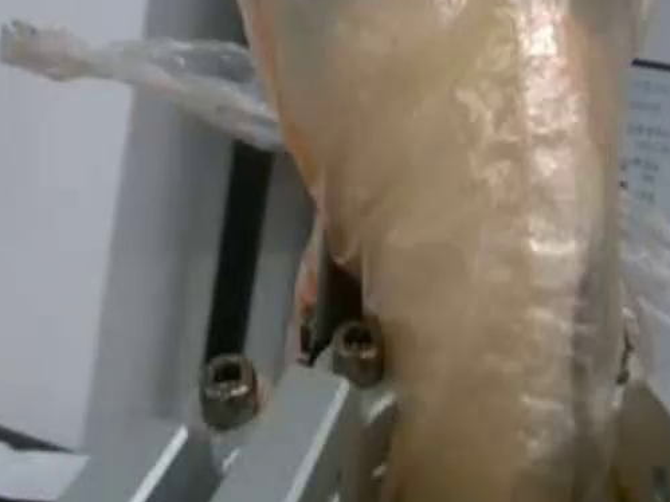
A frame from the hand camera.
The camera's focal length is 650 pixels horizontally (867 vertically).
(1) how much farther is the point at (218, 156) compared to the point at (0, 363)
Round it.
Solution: 16 centimetres
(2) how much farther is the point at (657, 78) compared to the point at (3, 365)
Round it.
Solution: 155 centimetres
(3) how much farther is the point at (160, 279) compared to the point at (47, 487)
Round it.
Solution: 21 centimetres
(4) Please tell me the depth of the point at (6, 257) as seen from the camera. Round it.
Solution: 74 centimetres
